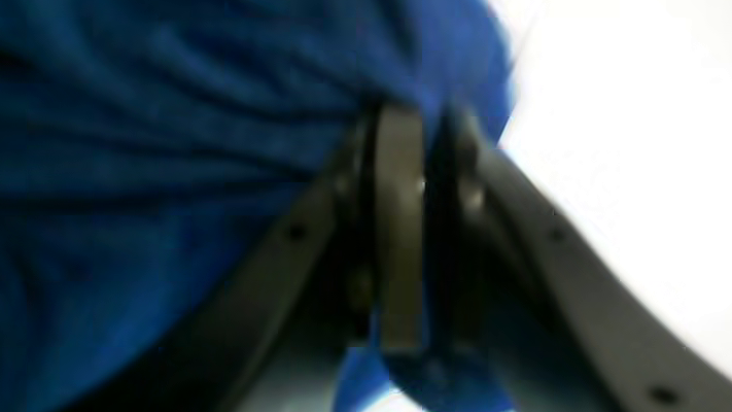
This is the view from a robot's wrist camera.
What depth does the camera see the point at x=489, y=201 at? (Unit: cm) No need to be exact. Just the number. 9
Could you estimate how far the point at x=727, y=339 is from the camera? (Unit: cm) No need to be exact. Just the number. 21
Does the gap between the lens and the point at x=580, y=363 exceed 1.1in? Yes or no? Yes.
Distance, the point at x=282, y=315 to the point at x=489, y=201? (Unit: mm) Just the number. 38
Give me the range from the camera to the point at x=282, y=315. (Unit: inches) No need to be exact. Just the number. 3
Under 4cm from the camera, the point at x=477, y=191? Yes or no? No.
